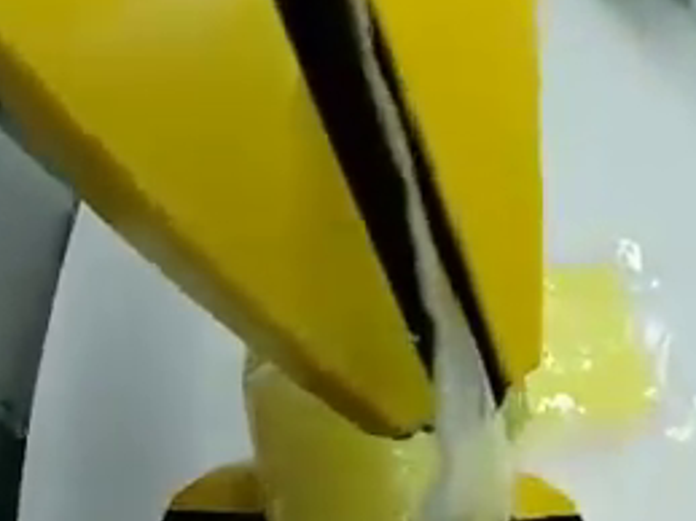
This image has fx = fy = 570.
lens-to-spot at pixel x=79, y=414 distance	0.303 meters
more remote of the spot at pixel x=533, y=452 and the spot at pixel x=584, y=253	the spot at pixel x=584, y=253
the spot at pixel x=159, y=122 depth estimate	0.040 meters
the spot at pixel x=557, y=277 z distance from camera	0.292 meters
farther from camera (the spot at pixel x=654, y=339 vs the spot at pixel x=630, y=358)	the spot at pixel x=654, y=339
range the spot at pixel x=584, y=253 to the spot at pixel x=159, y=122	0.348 meters
